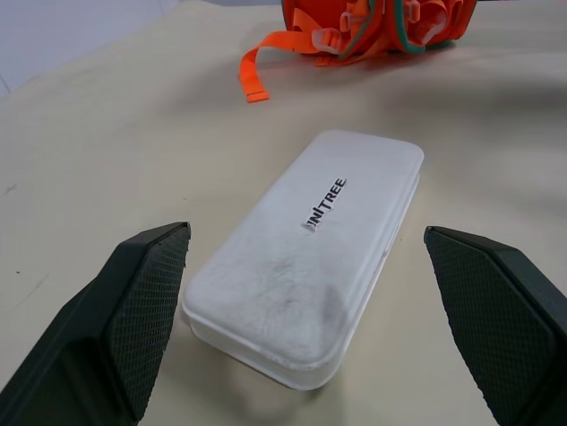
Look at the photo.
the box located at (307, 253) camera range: 15cm
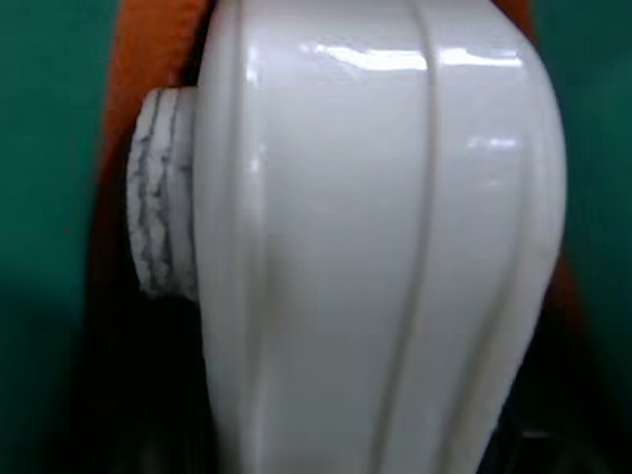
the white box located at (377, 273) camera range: 5cm
